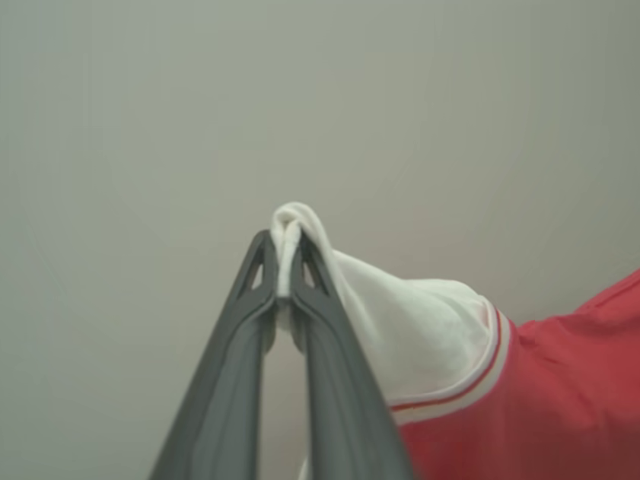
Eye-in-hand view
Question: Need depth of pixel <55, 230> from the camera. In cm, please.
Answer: 27 cm.

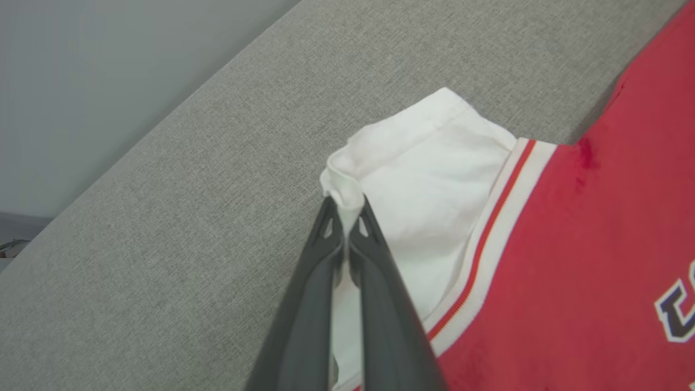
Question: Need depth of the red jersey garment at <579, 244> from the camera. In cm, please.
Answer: 14 cm.

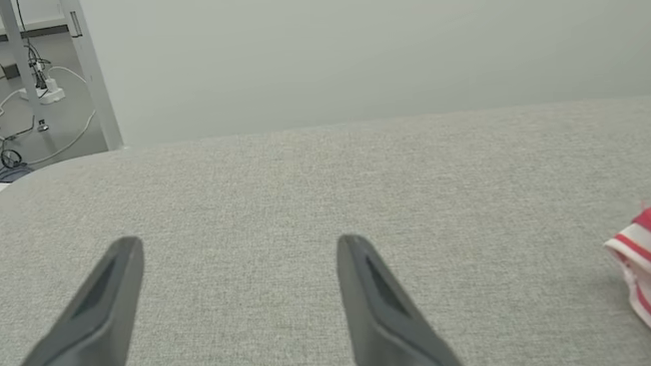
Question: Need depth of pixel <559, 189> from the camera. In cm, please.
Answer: 34 cm.

